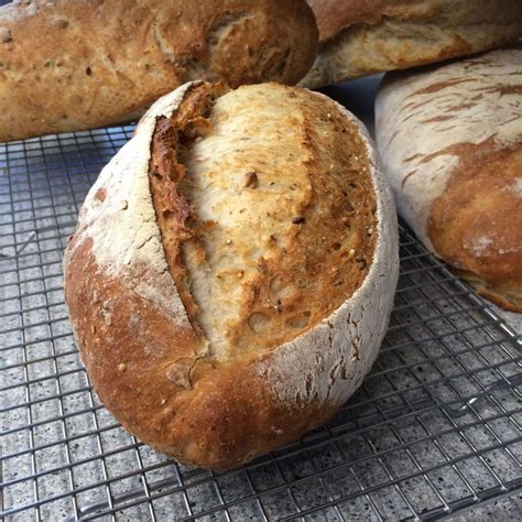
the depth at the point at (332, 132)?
~64.3 centimetres
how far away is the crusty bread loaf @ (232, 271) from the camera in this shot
~54.1 centimetres
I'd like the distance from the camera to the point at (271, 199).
~56.4 centimetres
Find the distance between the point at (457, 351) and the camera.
~62.9 centimetres
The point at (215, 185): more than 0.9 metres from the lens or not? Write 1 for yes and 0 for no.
0
